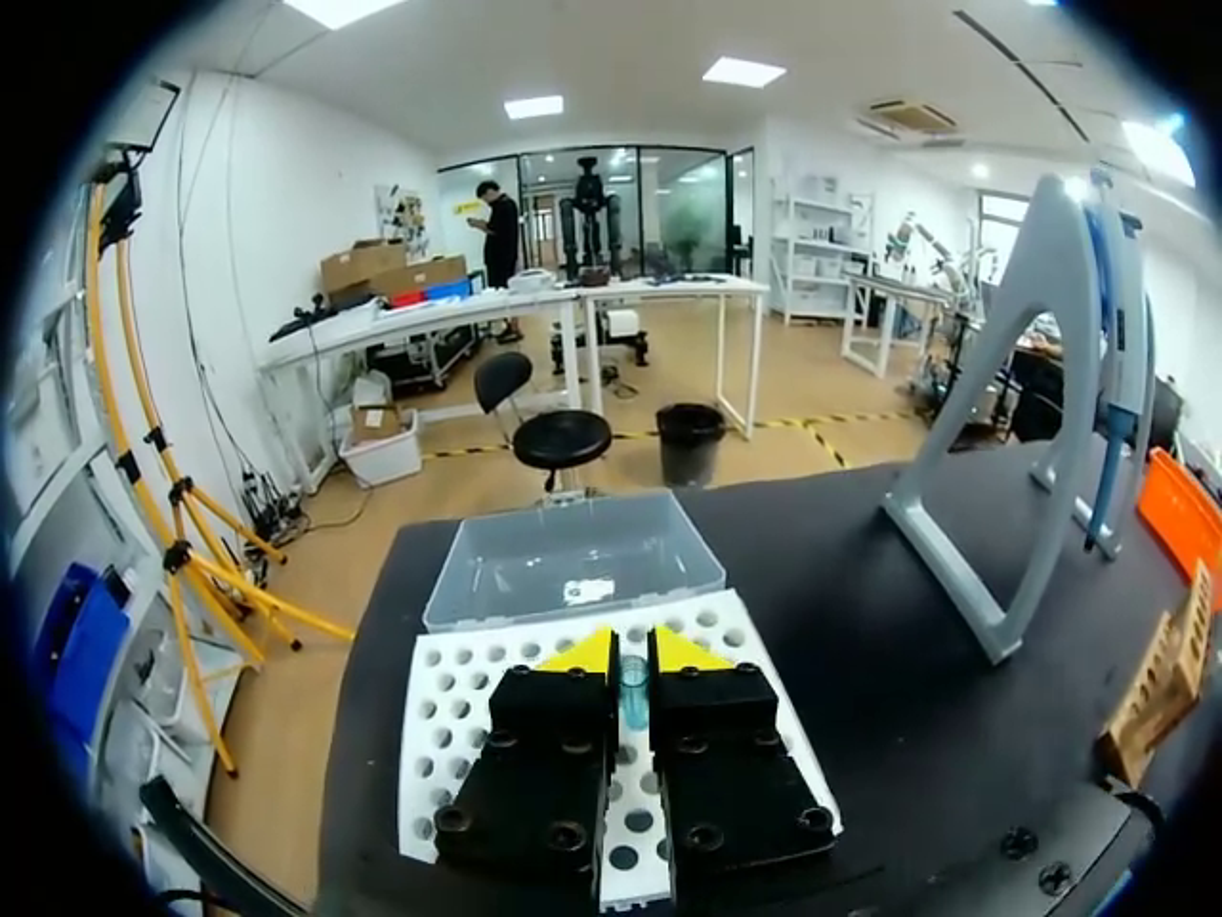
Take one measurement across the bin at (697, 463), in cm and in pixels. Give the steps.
Real span ≈ 20.6 cm
Edge pixels: (661, 445), (716, 445)
Span in pixels = 716 − 661 = 55 px
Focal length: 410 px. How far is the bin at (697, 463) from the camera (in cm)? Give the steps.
Distance = focal length × real span / span in pixels = 410 × 20.6 / 55 = 153.6 cm
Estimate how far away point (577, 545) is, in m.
0.247
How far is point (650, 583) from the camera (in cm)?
23.0
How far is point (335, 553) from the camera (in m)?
1.308
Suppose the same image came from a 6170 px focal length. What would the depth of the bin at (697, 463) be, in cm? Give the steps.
Distance = focal length × real span / span in pixels = 6170 × 20.6 / 55 = 2310.9 cm
